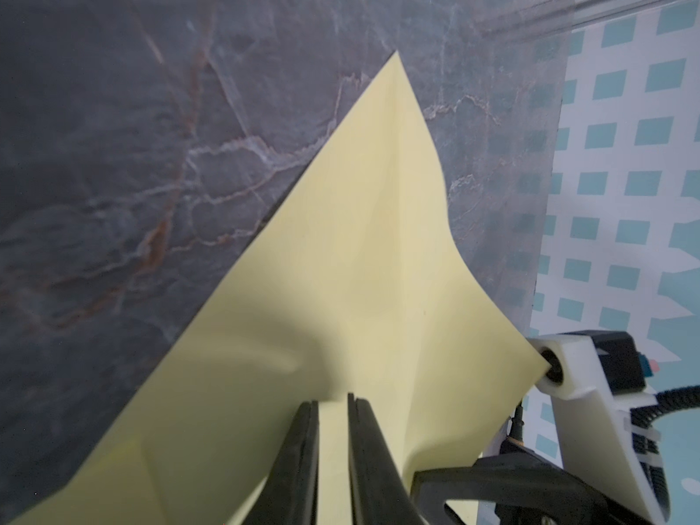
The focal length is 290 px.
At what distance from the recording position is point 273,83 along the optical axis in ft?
0.226

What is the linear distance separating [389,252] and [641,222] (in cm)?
48.5

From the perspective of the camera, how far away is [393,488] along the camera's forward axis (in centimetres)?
6.3

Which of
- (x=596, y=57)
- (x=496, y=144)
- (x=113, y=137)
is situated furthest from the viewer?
(x=596, y=57)

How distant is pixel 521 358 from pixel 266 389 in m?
0.170

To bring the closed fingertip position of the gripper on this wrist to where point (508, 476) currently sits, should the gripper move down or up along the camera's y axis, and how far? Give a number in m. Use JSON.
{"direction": "down", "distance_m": 0.062}

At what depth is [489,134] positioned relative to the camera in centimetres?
19.5

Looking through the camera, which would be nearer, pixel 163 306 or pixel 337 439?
pixel 163 306

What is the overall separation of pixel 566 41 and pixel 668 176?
211 mm

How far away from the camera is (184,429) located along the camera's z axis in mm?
65

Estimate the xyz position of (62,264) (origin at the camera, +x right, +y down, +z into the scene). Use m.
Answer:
(-0.047, 0.000, 0.044)

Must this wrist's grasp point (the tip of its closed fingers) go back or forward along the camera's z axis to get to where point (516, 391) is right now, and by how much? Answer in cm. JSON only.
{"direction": "forward", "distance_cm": 9.5}

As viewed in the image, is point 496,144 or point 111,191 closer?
point 111,191

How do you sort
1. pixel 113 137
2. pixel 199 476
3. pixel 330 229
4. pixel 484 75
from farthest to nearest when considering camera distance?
pixel 484 75 → pixel 330 229 → pixel 199 476 → pixel 113 137

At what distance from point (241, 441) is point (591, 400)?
200 mm

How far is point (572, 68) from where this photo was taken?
43.7 centimetres

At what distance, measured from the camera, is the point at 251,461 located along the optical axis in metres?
0.081

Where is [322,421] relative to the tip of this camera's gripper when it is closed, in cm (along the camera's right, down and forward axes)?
(-0.2, 0.3, 0.5)

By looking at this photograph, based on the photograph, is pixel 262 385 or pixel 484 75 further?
pixel 484 75

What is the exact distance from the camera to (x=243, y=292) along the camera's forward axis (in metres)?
0.071

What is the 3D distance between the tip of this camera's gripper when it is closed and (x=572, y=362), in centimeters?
16.4

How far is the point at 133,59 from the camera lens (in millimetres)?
47

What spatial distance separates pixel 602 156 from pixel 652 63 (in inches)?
4.21

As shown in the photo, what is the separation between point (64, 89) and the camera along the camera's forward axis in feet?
0.135

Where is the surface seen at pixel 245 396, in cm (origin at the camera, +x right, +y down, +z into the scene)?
(-2.8, 3.3, 7.6)

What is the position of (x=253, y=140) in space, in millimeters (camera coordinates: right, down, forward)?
(-23, -27, 67)

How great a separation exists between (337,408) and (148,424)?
0.207 ft
